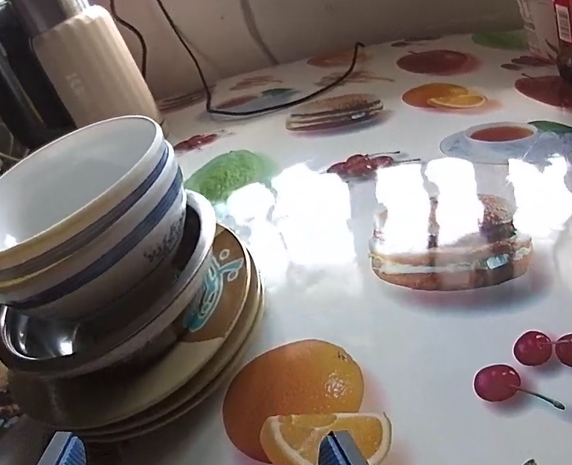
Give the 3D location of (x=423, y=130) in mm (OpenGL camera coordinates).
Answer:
(112, 84, -355)

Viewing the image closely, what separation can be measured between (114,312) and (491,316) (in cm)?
17.1

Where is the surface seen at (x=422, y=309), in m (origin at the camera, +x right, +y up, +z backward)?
(0.067, -0.035, -0.214)

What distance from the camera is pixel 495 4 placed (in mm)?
528

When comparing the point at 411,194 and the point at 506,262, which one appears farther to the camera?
the point at 411,194

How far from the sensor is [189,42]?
2.075ft

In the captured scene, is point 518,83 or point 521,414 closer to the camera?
point 521,414

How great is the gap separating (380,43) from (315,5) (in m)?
0.101

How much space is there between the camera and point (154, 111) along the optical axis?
49.5 centimetres

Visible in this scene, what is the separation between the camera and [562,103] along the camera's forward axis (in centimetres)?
34.2

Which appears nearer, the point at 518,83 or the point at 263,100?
the point at 518,83

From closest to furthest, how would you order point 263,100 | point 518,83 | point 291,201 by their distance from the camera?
1. point 291,201
2. point 518,83
3. point 263,100

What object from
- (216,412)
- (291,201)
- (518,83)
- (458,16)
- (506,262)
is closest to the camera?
(216,412)

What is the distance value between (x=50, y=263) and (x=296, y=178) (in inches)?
8.61

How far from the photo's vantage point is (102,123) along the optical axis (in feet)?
0.752

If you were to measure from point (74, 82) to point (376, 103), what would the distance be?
0.966 feet

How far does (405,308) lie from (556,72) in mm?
360

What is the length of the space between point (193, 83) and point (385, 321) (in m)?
0.548

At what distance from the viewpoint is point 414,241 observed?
0.254 meters

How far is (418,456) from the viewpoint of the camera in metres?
0.156

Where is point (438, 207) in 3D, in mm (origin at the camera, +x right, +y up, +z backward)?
(94, 18, -272)

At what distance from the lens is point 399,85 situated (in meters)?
0.442

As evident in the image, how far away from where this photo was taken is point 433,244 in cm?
24.8
